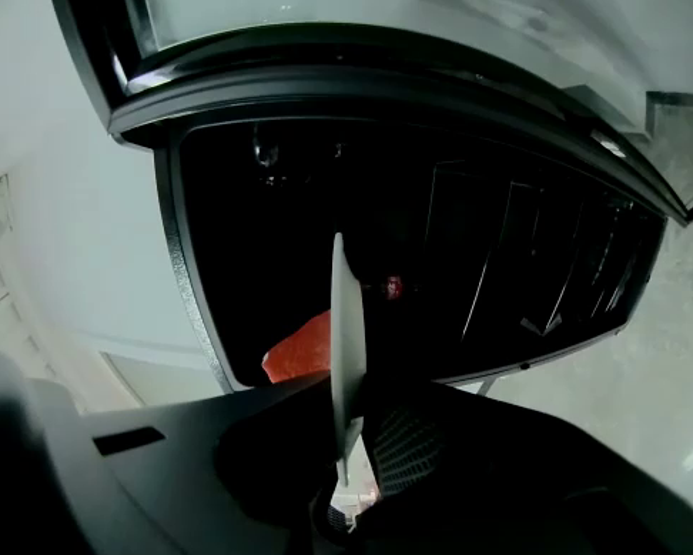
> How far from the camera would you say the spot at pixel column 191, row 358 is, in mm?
744 millimetres
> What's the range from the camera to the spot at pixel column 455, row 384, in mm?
301 millimetres
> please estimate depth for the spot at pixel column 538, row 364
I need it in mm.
310 millimetres
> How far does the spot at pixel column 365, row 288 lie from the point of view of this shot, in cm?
43.8 centimetres
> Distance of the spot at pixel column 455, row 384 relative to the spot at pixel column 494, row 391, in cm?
105.2 centimetres
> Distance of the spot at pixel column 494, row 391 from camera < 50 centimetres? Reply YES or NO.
NO
